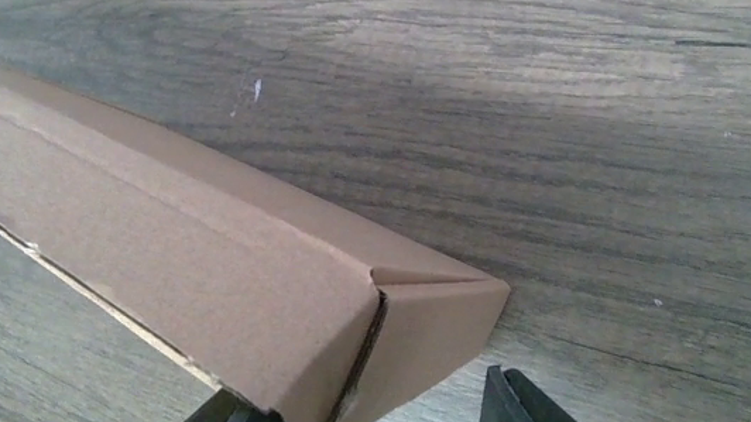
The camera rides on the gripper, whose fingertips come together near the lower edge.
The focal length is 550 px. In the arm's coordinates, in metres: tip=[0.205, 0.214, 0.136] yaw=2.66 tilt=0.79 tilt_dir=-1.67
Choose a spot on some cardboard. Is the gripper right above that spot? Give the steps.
Cardboard: pixel (315, 312)
Where the gripper would land: (380, 401)
Gap right in the image ≈ -0.004 m
Gap up in the image ≈ 0.015 m
Image right, in the arm's axes = (cos(yaw), sin(yaw)) = (cos(2.66), sin(2.66)) = (-0.886, 0.463)
Image up, in the arm's axes = (-sin(yaw), cos(yaw)) = (-0.463, -0.886)
Move = gap right × image right + gap up × image up = -0.004 × (-0.886, 0.463) + 0.015 × (-0.463, -0.886) = (-0.003, -0.015) m
Target = tip + move = (0.205, 0.214) + (-0.003, -0.015) = (0.202, 0.199) m
Length of the move = √((-0.003)² + (-0.015)²) = 0.015 m
Lined up (within 0.02 m)? 0.015 < 0.02, so yes
